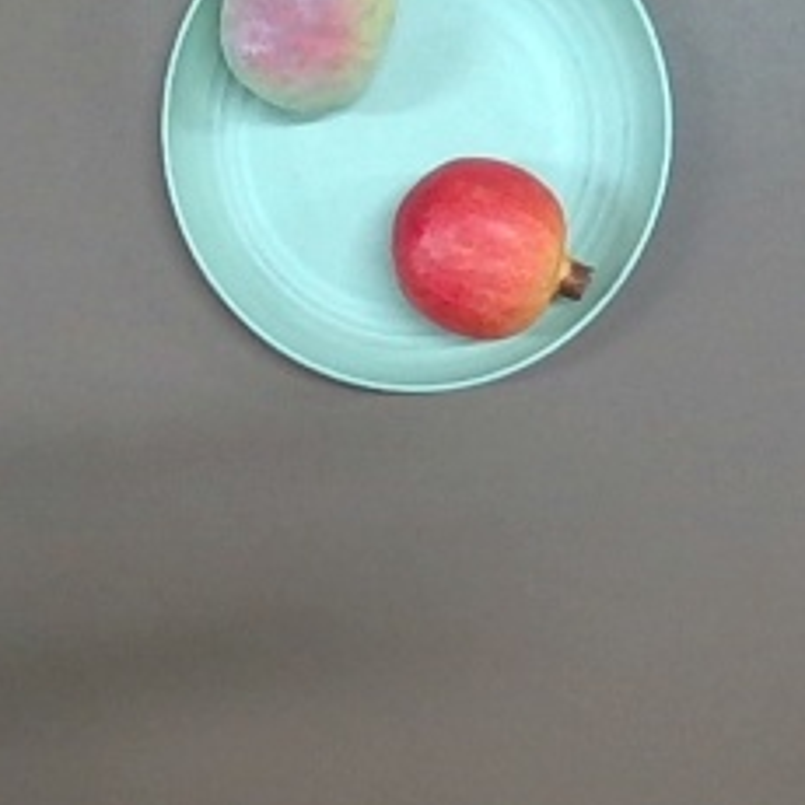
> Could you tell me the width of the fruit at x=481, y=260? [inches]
Around 2.9 inches, I'd say.
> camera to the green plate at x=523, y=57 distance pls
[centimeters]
About 60.1 centimeters from the camera.
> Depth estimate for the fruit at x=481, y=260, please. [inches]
It's about 22.0 inches away.
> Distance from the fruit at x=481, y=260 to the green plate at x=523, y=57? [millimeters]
Approximately 109 millimeters.
